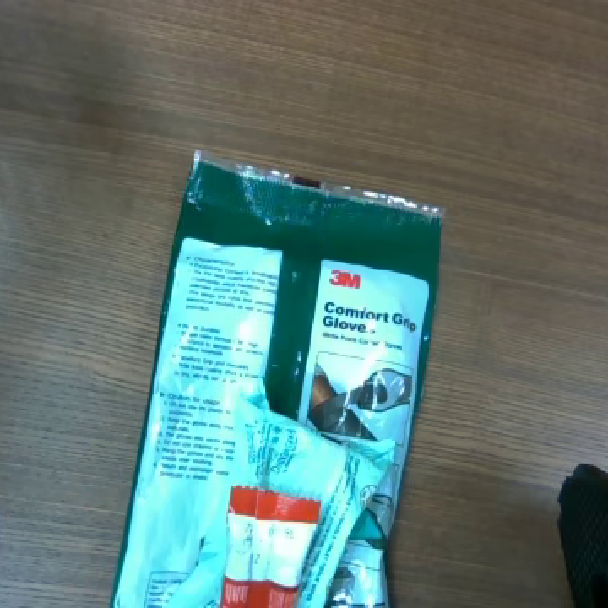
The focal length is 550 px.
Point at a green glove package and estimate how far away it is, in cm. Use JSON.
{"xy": [293, 345], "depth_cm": 26.8}
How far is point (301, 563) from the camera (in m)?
0.201
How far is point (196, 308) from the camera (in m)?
0.265
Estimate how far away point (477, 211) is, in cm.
30.9
